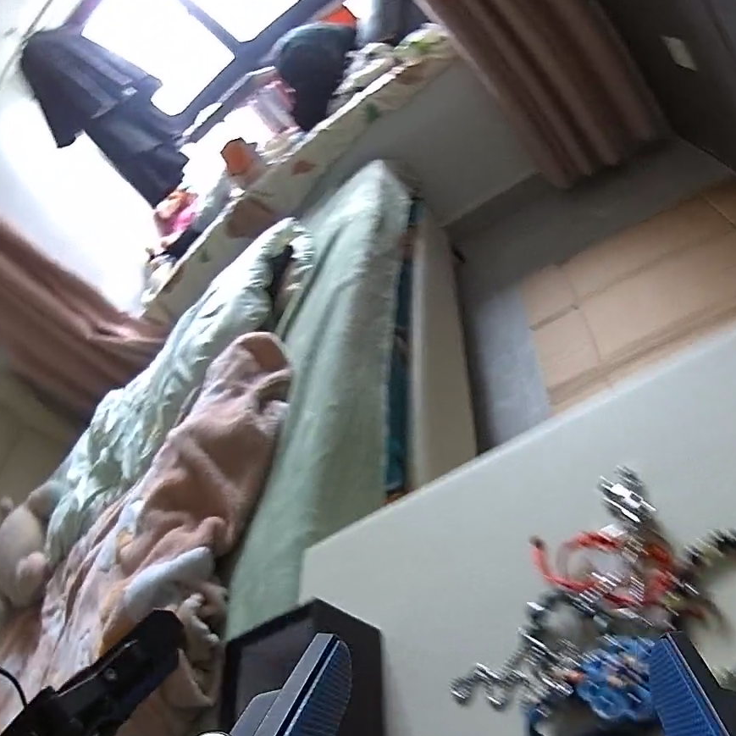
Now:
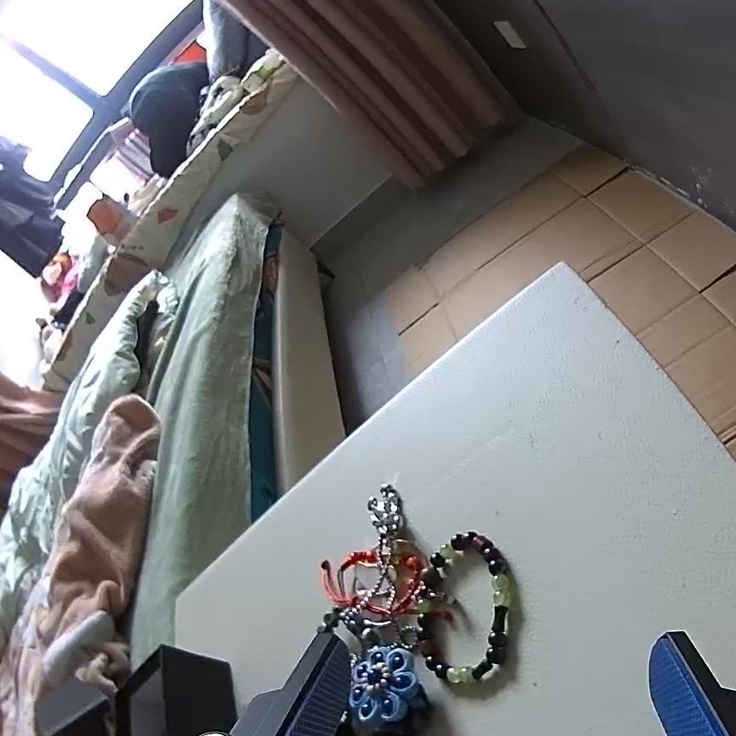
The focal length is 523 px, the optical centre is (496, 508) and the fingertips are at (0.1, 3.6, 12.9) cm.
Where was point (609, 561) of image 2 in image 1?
out of view
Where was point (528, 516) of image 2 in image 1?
out of view
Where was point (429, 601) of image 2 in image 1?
[682, 596]
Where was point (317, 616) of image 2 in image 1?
[520, 595]
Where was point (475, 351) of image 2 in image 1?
[729, 357]
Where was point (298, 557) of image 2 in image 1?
[481, 529]
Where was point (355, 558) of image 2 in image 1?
[588, 539]
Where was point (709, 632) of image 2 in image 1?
out of view
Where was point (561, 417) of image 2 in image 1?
out of view
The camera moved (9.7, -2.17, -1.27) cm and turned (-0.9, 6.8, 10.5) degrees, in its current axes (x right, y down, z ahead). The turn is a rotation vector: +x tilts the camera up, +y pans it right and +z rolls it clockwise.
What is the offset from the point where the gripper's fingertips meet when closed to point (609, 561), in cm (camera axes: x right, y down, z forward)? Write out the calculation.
In image 1: out of view, so can't triangulate
Estimated depth ≈ 21.1 cm
Right of the camera ≈ 4.7 cm
Down from the camera ≈ 2.2 cm
Offset = (right, down, depth) - fingertips = (4.7, 2.2, 21.1) - (0.1, 3.6, 12.9) = (4.6, -1.4, 8.2) cm
Between the fingers? no
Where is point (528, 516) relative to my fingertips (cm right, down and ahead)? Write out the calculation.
In image 1: out of view, so can't triangulate
Estimated depth ≈ 24.3 cm
Right of the camera = (x - centre x) × depth / focal length = (528 - 496) × 24.3 / 523 = 1.5 cm
Down from the camera = (y - centre y) × depth / focal length = (516 - 508) × 24.3 / 523 = 0.4 cm
Offset = (right, down, depth) - fingertips = (1.5, 0.4, 24.3) - (0.1, 3.6, 12.9) = (1.4, -3.2, 11.4) cm
Between the fingers? no
